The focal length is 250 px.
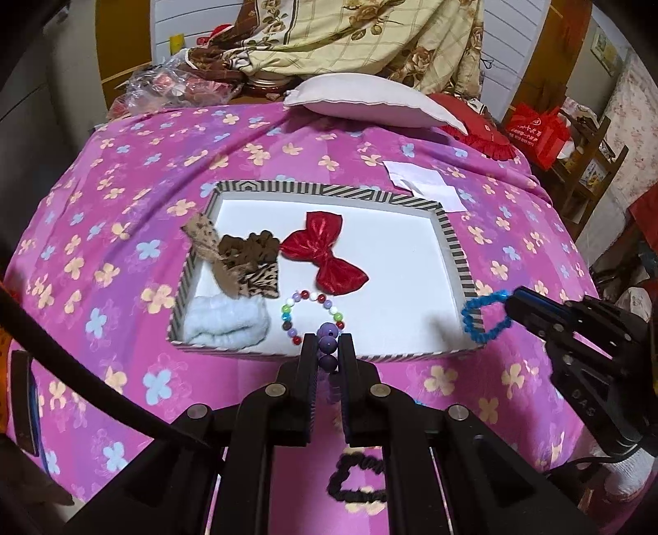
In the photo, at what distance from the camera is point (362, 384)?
0.083 meters

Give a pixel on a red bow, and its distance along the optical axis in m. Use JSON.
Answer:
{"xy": [325, 251], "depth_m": 0.290}

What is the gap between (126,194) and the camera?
0.328 m

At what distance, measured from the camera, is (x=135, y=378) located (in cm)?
19.5

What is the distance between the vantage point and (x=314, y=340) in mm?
115

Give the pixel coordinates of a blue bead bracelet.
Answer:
(485, 317)

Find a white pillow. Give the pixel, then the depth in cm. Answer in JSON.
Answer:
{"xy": [369, 99], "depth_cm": 41.7}

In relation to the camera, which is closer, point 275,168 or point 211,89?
point 275,168

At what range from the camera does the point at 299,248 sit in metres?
0.289

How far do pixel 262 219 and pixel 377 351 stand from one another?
22.1cm

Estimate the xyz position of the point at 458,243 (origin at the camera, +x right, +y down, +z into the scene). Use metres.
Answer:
(0.174, -0.044, 0.310)

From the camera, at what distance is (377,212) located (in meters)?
0.364

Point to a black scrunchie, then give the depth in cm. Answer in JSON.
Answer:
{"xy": [357, 481], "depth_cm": 18.2}

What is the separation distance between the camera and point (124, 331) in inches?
8.57

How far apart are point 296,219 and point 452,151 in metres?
0.432

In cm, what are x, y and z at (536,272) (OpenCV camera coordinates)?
(40.5, -0.8, 37.2)

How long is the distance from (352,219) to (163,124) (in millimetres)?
584

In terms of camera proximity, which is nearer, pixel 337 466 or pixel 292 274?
pixel 337 466

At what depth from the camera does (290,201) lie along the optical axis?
1.148 ft

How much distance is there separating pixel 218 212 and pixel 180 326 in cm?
17.3

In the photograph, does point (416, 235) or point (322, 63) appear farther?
point (322, 63)

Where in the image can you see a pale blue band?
(224,323)

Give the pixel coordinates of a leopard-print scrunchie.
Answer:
[247, 263]
